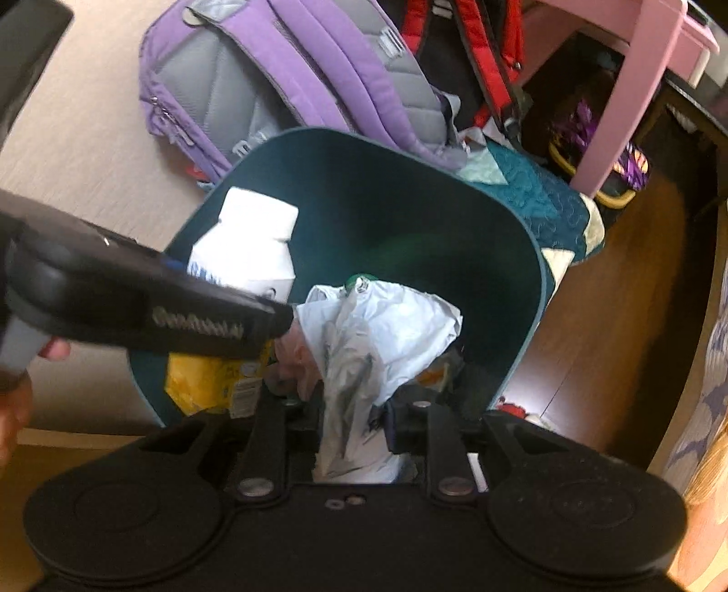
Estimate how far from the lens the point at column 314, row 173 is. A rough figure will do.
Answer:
25 centimeters
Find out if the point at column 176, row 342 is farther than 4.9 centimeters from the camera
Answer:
Yes
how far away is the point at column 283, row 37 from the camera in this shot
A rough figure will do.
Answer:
27 centimeters
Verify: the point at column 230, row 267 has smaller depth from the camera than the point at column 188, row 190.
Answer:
Yes
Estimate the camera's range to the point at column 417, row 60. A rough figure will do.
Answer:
43 centimeters
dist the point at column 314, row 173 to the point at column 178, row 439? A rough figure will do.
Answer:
23 centimeters
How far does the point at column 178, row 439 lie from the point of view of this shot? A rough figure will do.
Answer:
7 centimeters
